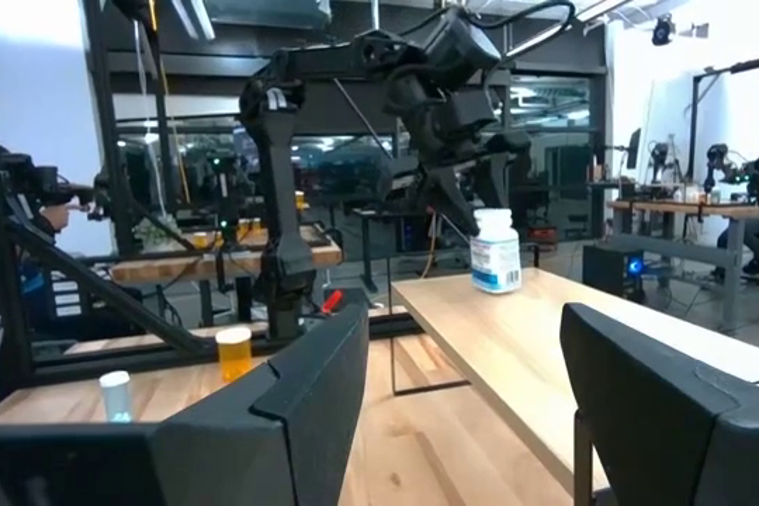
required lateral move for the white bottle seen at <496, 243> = right
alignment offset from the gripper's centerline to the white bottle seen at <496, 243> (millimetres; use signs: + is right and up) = 54, -100
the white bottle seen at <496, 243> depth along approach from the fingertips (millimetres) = 346
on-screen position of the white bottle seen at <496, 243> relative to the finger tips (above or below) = above
